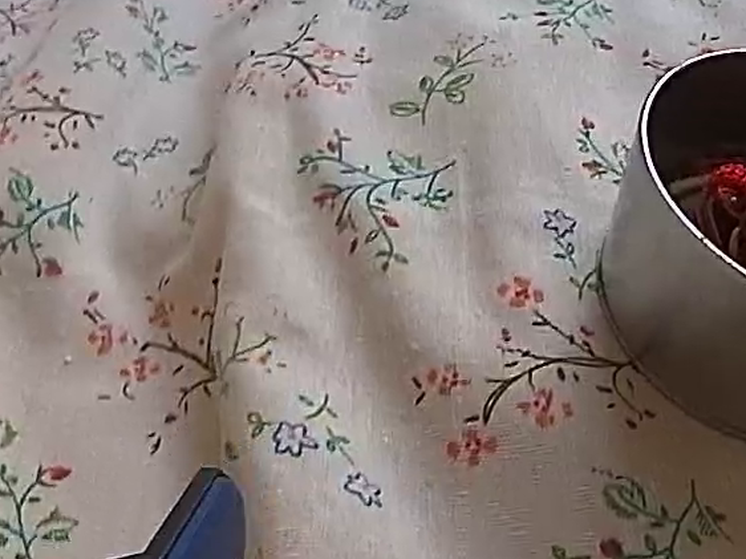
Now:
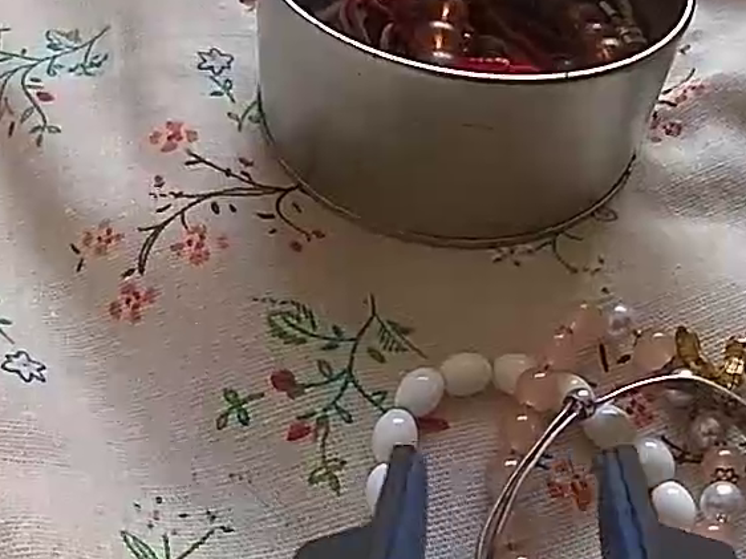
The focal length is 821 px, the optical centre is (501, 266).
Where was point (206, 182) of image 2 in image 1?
[551, 346]
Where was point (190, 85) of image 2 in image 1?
[536, 243]
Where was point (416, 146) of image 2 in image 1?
out of view
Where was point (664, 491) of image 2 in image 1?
out of view
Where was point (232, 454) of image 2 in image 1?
out of view
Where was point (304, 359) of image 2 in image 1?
[632, 532]
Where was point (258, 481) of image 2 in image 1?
out of view
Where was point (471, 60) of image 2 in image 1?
out of view
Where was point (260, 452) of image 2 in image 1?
out of view
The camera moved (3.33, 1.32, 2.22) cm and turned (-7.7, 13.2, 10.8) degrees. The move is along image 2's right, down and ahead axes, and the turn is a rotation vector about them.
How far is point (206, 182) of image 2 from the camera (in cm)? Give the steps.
In image 1: (551, 346)
Lens distortion: too large to triangulate
Depth ~ 17.2 cm
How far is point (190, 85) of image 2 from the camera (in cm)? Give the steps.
In image 1: (536, 243)
Lens distortion: too large to triangulate
Depth ~ 19.1 cm
